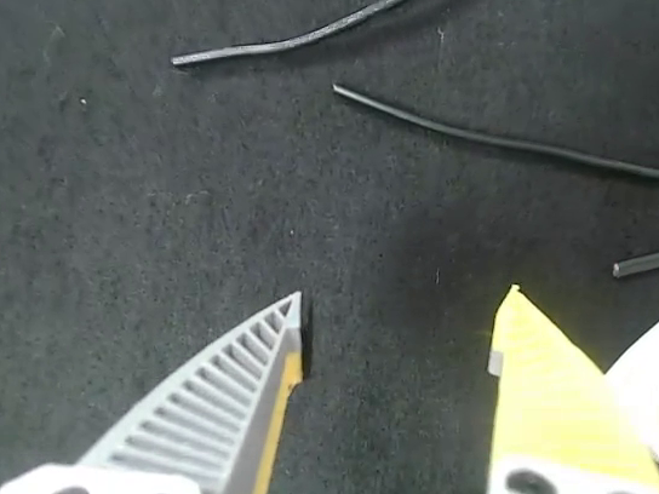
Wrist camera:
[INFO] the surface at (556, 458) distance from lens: 7.8 cm.
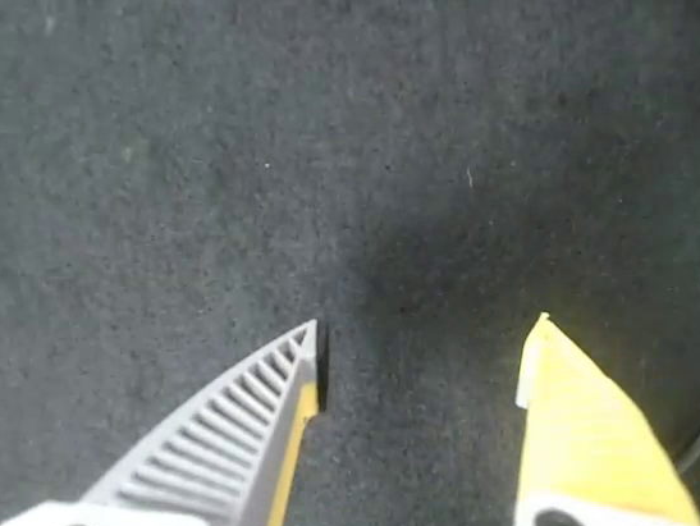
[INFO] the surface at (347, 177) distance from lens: 13.4 cm.
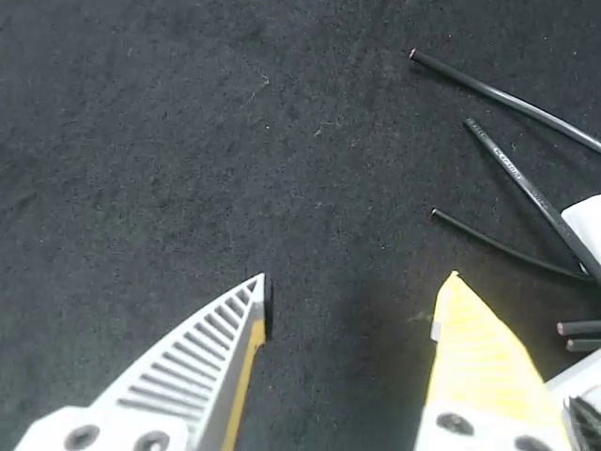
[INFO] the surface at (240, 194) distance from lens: 18.9 cm.
